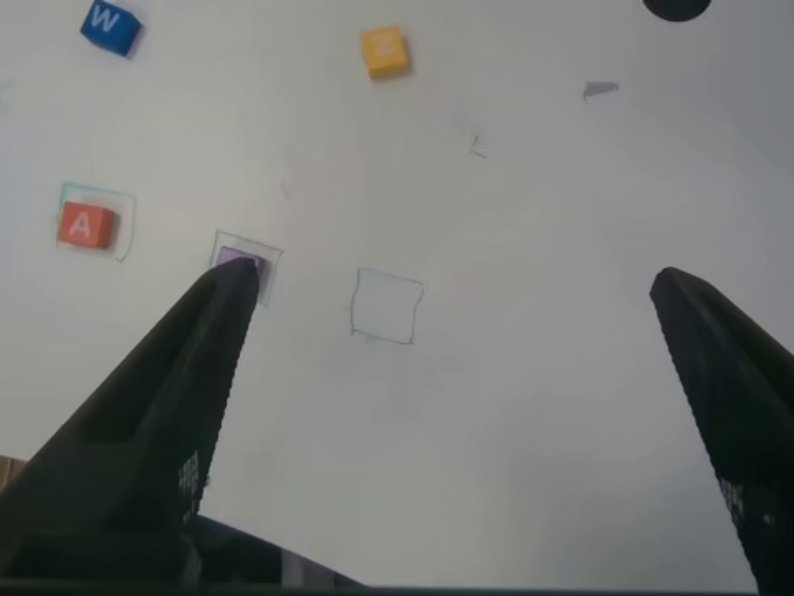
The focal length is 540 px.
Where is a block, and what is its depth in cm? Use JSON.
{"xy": [386, 55], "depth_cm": 39.5}
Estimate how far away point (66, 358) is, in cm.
39.9
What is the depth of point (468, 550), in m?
0.394
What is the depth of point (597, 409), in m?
0.399
